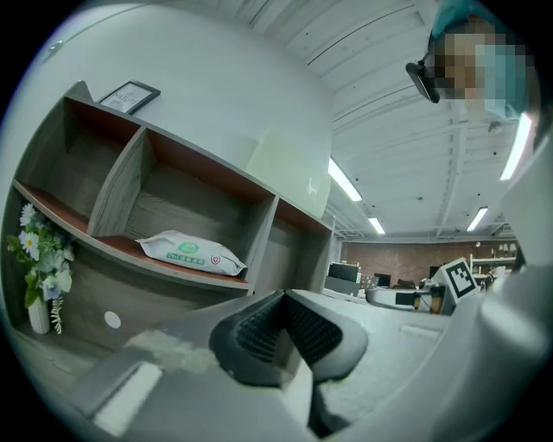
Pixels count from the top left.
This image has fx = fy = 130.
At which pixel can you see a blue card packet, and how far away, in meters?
Not found.
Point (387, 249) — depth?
3.93 m.
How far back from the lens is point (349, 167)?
2.02 m.
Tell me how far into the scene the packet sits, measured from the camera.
0.20 m.
